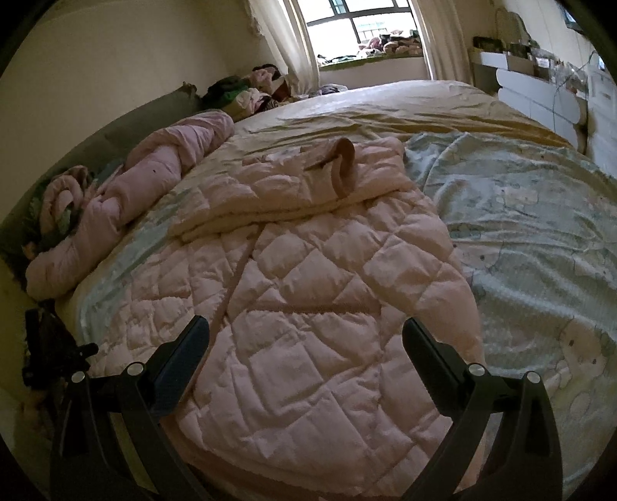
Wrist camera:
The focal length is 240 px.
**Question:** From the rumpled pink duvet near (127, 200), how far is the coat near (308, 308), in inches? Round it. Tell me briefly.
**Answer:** Close to 37 inches.

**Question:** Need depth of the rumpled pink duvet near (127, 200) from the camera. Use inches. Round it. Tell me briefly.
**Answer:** It's 29 inches away.

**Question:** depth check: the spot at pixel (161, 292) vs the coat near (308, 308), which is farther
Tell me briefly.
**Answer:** The spot at pixel (161, 292) is farther.

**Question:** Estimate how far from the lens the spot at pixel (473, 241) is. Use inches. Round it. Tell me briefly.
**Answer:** Roughly 9 inches from the viewpoint.

